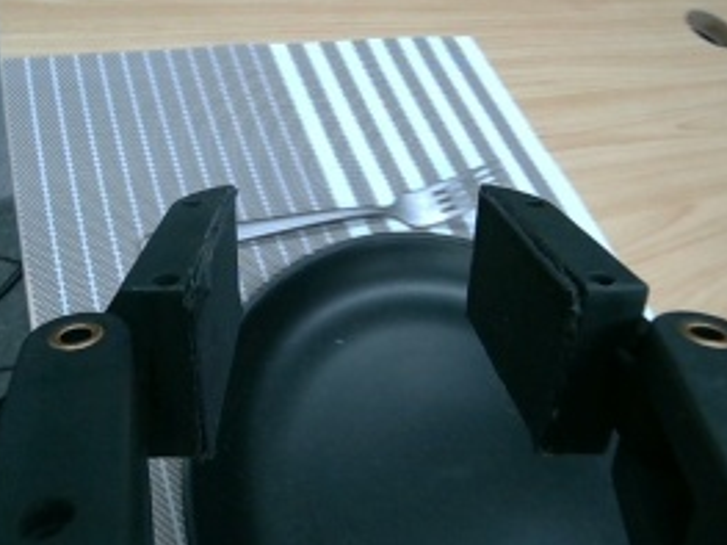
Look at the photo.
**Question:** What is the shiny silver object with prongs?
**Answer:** A metal fork.

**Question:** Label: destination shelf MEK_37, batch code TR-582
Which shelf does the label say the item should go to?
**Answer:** The label says it should go to shelf MEK_37.

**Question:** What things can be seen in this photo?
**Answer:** A black plate, a fork, a striped placemat and a wooden table are in view, along with the gripper's black jaws.

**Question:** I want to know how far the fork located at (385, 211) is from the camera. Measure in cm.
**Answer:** approximately 32.1 cm

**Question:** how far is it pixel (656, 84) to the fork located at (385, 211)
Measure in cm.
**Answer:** approximately 26.8 cm

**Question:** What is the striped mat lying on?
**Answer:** The striped mat is lying on a wooden table.

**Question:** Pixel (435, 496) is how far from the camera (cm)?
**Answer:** approximately 24.8 cm

